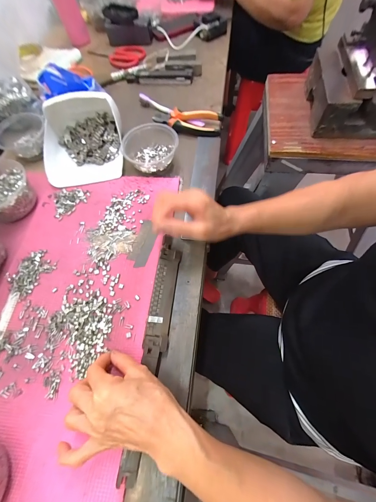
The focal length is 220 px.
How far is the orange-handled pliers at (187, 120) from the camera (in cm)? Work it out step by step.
Edge pixels: (152, 120), (220, 124)
True size parallel to the image plane ~ 14.9 cm
Size in the image = sqrt((220 - 152)**2 + (124 - 120)**2) = 68 px
Depth = focal length * true size / size in the image = 220 * 14.9 / 68 = 48.2 cm
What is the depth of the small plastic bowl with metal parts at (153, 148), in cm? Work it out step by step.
Edge pixels: (121, 144), (178, 144)
True size parallel to the image plane ~ 11.3 cm
Size in the image = 178 - 121 = 57 px
Depth = focal length * true size / size in the image = 220 * 11.3 / 57 = 43.6 cm
